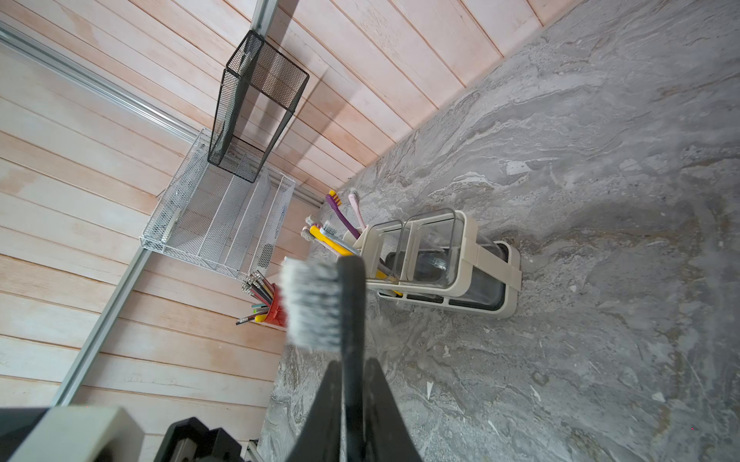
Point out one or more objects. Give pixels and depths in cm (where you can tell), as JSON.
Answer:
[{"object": "toothbrush holder", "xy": [470, 239], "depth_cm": 25.6}, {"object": "black toothbrush", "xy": [354, 292]}]

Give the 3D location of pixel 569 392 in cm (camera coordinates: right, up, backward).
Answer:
(18.7, -13.3, -22.4)

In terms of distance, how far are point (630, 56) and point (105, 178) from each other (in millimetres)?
1050

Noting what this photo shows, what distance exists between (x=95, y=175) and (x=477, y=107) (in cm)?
93.1

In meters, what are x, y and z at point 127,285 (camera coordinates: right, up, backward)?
(-0.570, -0.134, -0.648)

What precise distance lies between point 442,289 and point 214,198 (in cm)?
74.7

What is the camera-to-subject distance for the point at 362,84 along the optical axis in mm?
585

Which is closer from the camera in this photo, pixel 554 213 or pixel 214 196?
pixel 554 213

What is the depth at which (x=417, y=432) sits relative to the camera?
32.8 cm

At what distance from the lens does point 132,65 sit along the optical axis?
26.83 inches

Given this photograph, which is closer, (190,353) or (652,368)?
(652,368)

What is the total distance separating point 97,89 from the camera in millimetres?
720

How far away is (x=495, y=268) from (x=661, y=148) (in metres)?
0.172

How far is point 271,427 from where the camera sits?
0.666 meters

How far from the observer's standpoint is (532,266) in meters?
0.287

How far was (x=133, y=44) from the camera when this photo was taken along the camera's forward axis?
62.6cm

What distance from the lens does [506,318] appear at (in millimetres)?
289

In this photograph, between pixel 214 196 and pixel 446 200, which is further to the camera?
pixel 214 196
